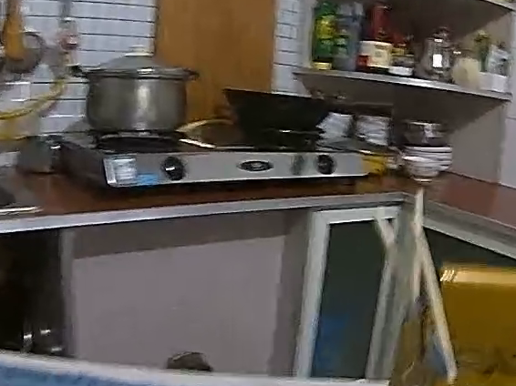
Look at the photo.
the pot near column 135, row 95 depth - 1.21 m.
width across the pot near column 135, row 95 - 0.23 m.
